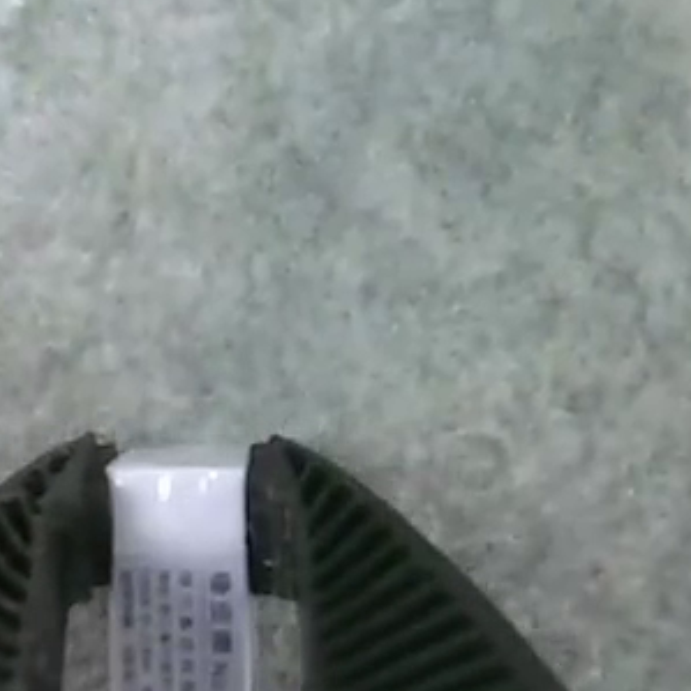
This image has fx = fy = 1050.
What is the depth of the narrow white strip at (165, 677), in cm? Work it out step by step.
Actual size: about 1.6 cm
Opposite edges: (109, 677), (253, 677)
Size in pixels = 253 - 109 = 144 px
Depth = focal length * actual size / size in pixels = 1050 * 1.6 / 144 = 11.7 cm
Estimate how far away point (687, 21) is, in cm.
11.5
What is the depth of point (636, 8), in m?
0.115
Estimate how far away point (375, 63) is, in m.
0.116
